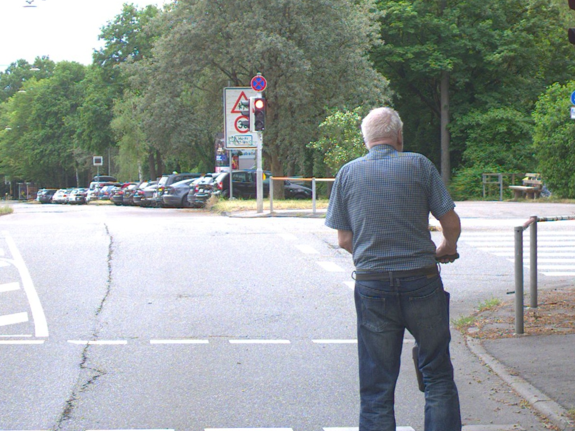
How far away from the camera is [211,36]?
2095 inches

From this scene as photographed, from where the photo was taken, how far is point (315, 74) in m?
52.2

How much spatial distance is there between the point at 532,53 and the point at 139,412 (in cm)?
5164

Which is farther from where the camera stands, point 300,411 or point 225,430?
point 300,411

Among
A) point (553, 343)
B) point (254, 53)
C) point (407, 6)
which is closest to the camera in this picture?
point (553, 343)

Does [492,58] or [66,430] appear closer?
[66,430]

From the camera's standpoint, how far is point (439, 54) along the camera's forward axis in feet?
198

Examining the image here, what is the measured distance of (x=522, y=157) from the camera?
59573 mm

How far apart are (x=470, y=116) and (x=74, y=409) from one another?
51.7 metres

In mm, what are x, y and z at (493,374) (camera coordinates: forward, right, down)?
(12385, 1552, 1191)

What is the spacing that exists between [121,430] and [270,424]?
2.91 ft

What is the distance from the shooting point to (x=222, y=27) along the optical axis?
5238cm

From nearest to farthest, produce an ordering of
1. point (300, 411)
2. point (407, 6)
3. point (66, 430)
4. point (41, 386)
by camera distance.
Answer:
1. point (66, 430)
2. point (300, 411)
3. point (41, 386)
4. point (407, 6)

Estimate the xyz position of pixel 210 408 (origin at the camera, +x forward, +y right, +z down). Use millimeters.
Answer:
(10730, -497, 1245)

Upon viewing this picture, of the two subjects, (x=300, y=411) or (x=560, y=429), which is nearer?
(x=560, y=429)

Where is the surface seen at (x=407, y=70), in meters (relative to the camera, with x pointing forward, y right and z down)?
(63.49, 4.62, -5.57)

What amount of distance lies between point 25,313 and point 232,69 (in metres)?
40.2

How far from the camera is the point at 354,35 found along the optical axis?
51.7m

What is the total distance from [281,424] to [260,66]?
42.3 meters

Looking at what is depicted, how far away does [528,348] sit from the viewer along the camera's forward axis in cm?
1391

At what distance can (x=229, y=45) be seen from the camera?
171 feet

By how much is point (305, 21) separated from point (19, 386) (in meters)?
39.9

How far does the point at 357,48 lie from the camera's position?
2037 inches
